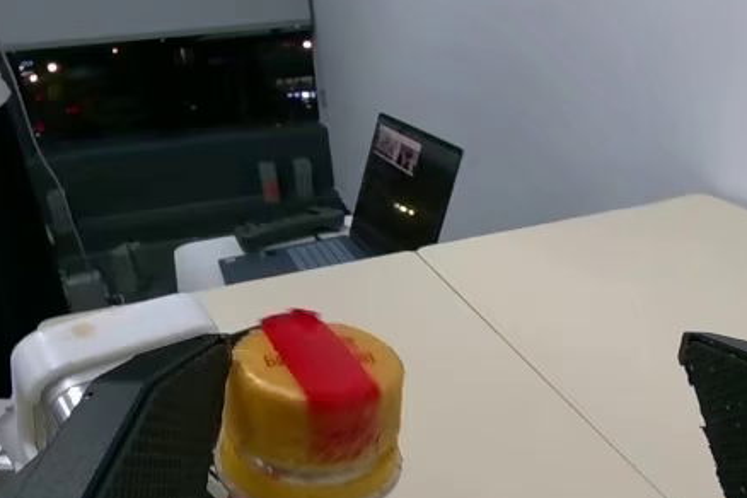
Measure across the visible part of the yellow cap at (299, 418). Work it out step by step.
Physical span ≈ 2.6 cm
Endpoints: (223, 416), (399, 422)
Span in pixels = √((399 - 223)² + (422 - 416)²) = 176 px
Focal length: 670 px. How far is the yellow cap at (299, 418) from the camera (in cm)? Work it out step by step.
Distance from the camera = focal length · physical span / span in pixels = 670 · 2.6 / 176 = 9.9 cm
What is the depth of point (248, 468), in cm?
10.0
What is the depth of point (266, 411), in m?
0.094
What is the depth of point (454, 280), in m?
0.622
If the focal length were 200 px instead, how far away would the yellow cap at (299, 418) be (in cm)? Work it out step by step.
Distance from the camera = focal length · physical span / span in pixels = 200 · 2.6 / 176 = 3.0 cm
